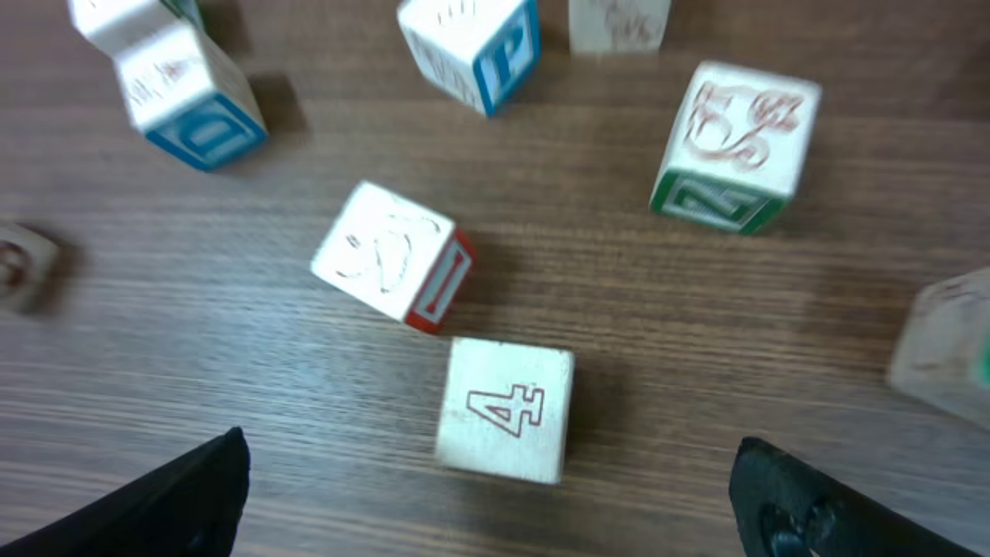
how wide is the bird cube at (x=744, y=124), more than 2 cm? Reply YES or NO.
YES

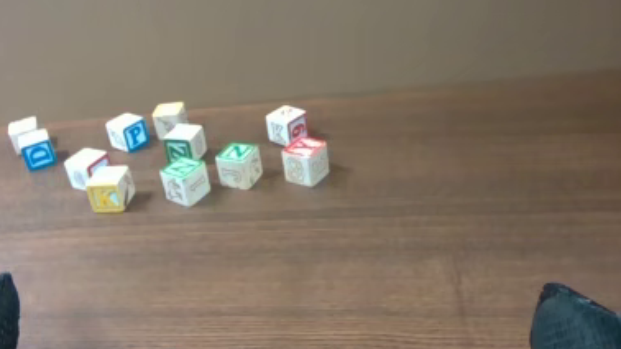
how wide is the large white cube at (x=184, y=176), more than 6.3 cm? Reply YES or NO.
NO

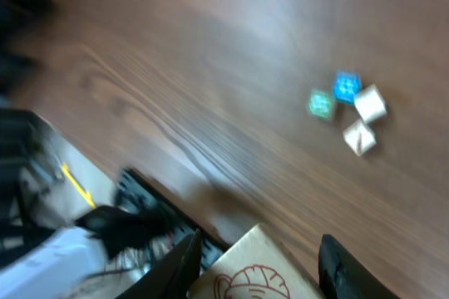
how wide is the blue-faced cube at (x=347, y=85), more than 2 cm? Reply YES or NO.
YES

